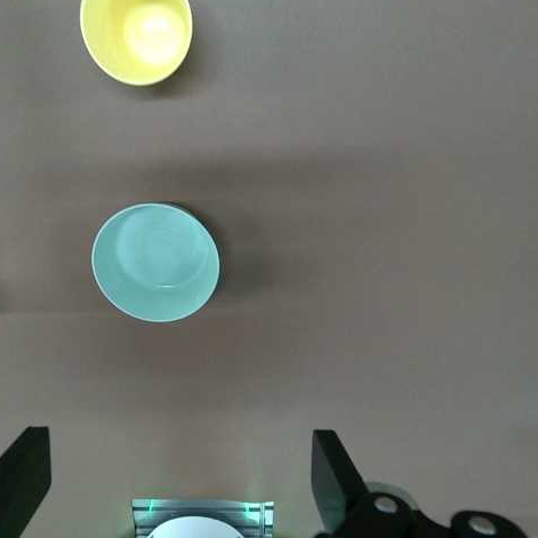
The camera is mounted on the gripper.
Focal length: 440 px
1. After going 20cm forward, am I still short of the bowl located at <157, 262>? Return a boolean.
true
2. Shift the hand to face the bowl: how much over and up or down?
4.8cm to the left / 4.2cm up
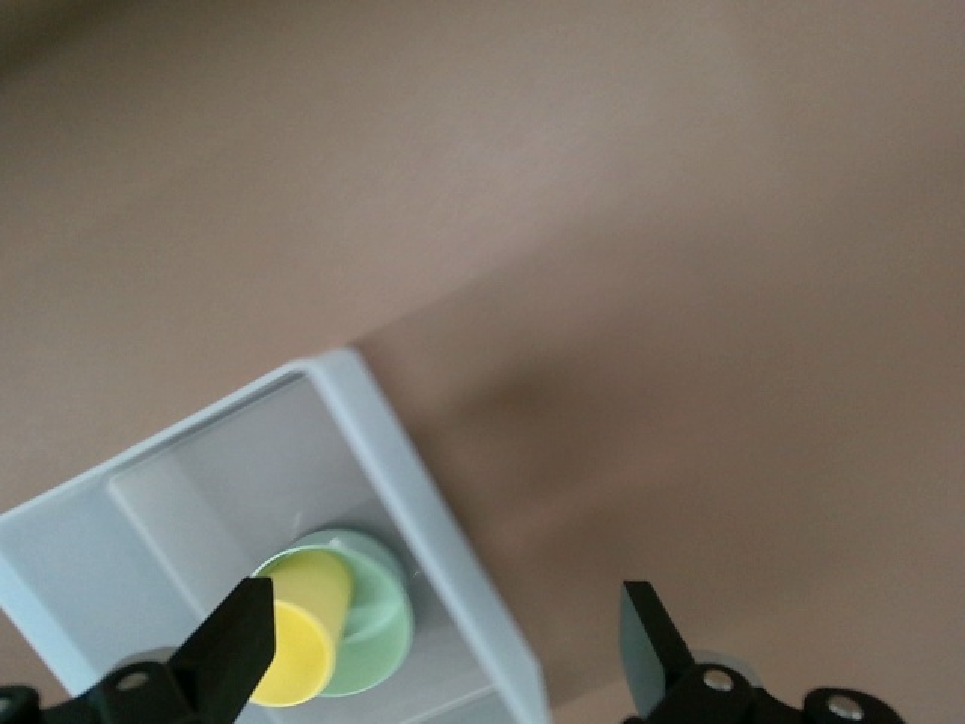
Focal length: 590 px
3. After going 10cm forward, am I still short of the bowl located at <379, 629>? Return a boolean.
true
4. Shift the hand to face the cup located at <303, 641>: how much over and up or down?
9.6cm to the left / 11.0cm down
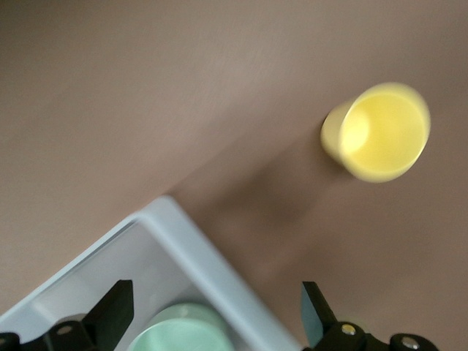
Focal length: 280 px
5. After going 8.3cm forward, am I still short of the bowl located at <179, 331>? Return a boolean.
true
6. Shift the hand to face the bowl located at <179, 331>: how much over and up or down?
6.0cm to the left / 14.0cm down
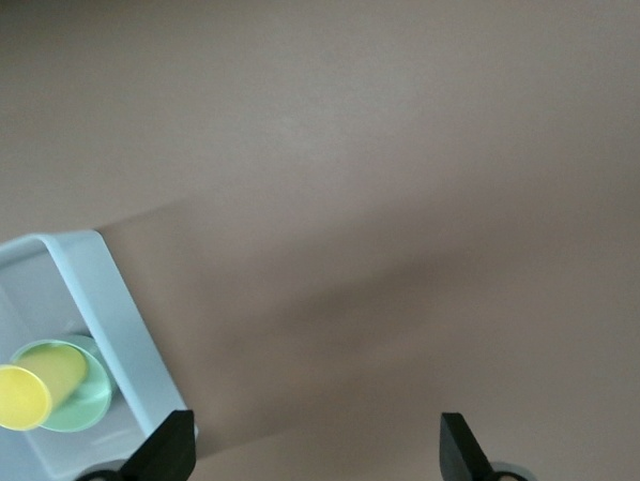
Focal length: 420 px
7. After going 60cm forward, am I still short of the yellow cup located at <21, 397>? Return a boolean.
false
